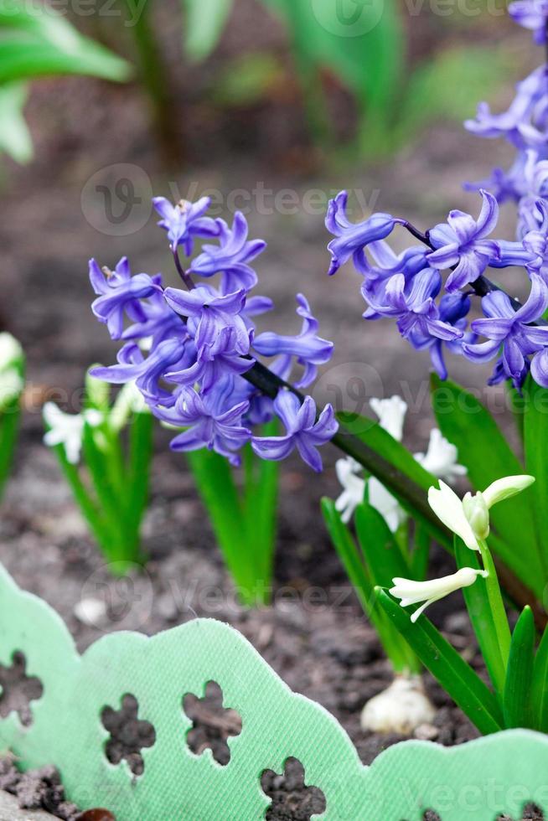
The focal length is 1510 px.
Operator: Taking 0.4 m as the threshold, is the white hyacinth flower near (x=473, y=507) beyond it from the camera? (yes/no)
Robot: yes
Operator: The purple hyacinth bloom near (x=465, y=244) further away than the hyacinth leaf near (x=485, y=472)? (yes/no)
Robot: no
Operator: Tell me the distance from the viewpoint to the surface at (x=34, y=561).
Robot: 0.816 m
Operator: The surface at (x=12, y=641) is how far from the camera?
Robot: 0.640 m
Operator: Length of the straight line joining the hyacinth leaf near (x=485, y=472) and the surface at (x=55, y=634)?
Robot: 0.190 m
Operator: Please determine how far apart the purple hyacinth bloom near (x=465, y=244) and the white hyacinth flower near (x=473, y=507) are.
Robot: 0.096 m
